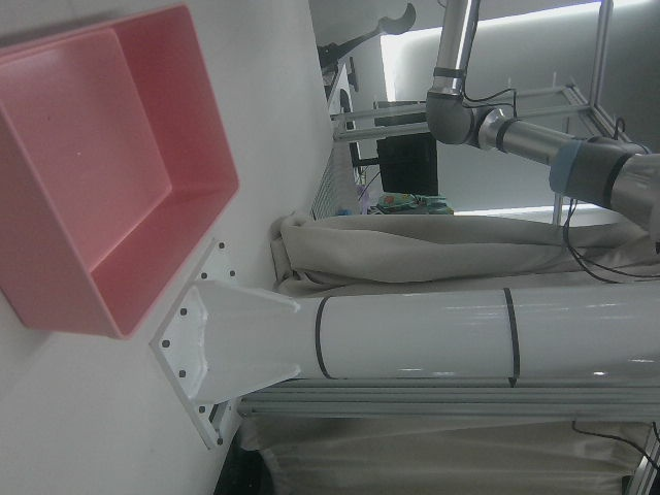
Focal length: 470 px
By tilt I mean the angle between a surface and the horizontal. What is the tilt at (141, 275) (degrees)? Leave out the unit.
89
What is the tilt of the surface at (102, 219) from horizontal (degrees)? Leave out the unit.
1
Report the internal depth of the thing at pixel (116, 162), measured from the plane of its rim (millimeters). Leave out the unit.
97
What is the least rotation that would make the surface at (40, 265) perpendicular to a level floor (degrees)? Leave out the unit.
4
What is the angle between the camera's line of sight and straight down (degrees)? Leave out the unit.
77
